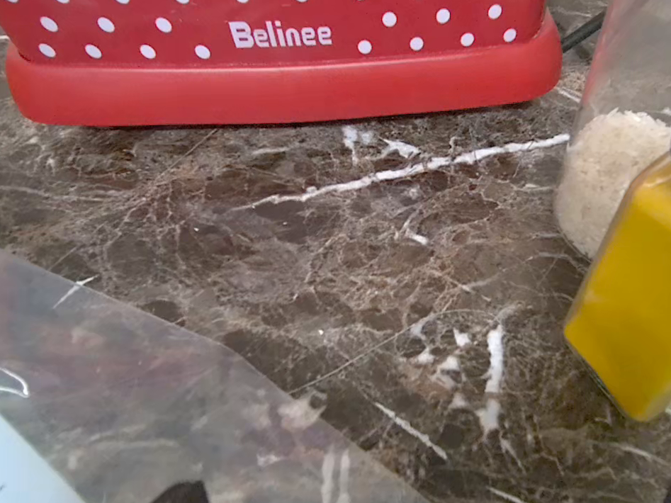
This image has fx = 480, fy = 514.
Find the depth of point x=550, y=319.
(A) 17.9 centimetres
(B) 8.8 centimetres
(A)

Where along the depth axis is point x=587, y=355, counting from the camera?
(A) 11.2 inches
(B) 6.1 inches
(B)

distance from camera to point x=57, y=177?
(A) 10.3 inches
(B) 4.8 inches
(A)

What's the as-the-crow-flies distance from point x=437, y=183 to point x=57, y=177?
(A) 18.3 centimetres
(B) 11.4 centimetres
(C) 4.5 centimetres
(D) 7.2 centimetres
(A)

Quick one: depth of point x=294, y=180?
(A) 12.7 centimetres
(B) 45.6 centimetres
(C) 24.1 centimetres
(C)

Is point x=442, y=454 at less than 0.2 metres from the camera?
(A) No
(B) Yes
(B)

